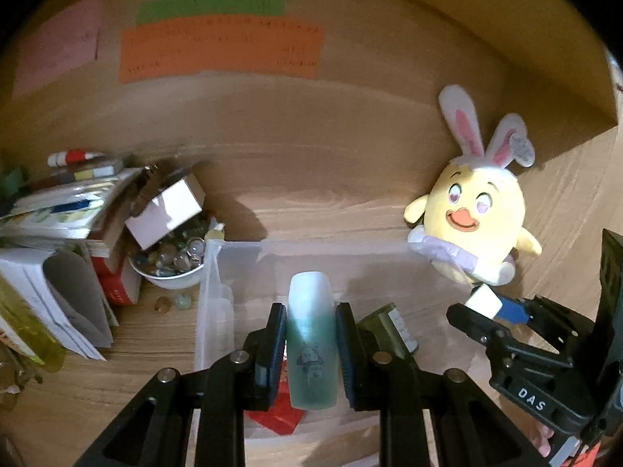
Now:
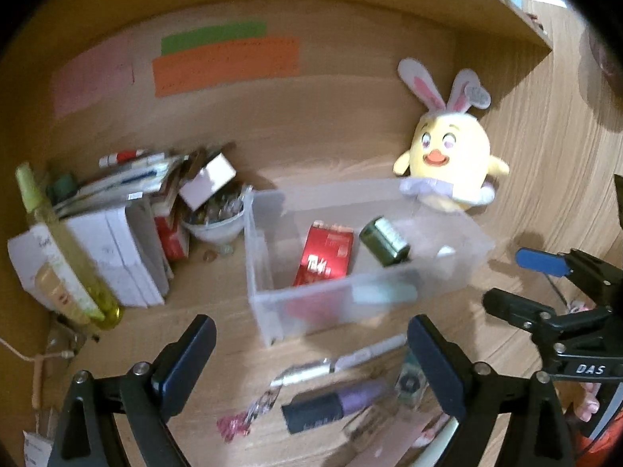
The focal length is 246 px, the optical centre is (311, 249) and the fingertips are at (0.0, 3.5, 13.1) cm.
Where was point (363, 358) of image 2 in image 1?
out of view
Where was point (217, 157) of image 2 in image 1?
[180, 182]
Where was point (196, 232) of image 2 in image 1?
[146, 277]
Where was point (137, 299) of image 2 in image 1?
[76, 348]
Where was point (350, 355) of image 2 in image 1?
out of view
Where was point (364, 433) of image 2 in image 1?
out of view
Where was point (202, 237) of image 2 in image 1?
[154, 283]
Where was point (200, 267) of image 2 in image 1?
[151, 317]
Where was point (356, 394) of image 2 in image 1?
out of view
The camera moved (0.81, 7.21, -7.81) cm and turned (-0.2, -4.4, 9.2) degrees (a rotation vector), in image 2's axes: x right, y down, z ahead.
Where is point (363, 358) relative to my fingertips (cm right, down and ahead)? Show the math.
In image 1: out of view, so can't triangulate
Depth ≈ 20.1 cm
Right of the camera ≈ 4.6 cm
Down from the camera ≈ 9.7 cm
Offset = (right, down, depth) - fingertips = (4.6, 9.7, 20.1) - (0.0, 3.5, 13.1) = (4.6, 6.2, 7.0) cm
If I closed now, would that point be between the fingertips? no
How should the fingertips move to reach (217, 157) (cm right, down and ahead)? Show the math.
In image 1: (180, 182)
Lens distortion: too large to triangulate
Depth ≈ 26.8 cm
Right of the camera ≈ -11.4 cm
Down from the camera ≈ -11.2 cm
Offset = (right, down, depth) - fingertips = (-11.4, -11.2, 26.8) - (0.0, 3.5, 13.1) = (-11.4, -14.7, 13.7) cm
If I closed now, would that point be between the fingertips? no
